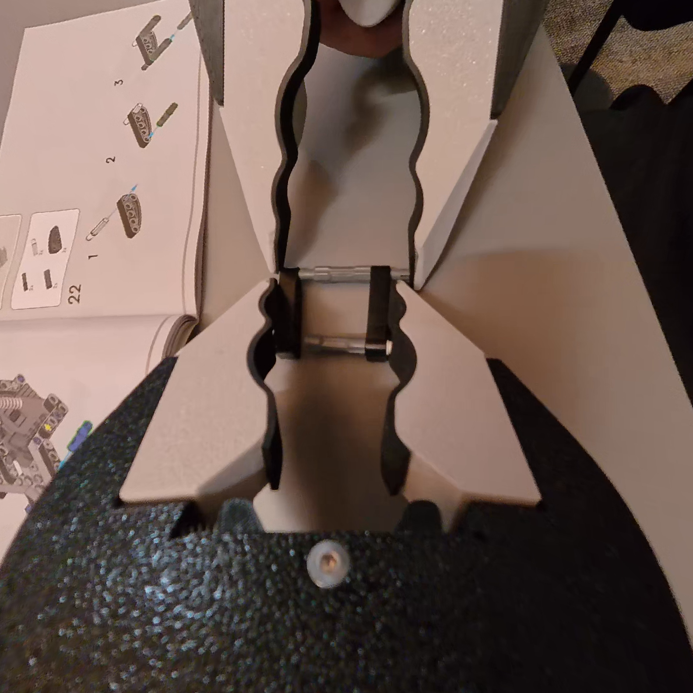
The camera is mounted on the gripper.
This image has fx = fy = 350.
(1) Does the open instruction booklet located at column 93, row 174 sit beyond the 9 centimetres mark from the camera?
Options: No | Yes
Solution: Yes
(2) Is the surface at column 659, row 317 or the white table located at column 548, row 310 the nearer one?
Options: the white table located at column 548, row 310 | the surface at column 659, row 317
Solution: the white table located at column 548, row 310
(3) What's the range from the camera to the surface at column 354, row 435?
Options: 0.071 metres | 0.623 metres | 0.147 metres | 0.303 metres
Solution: 0.147 metres
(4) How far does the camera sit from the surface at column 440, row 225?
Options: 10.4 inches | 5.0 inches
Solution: 5.0 inches
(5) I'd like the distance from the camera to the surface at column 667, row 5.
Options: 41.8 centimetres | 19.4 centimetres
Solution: 19.4 centimetres
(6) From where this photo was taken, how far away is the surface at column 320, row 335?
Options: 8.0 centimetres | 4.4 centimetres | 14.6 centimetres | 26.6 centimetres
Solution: 14.6 centimetres
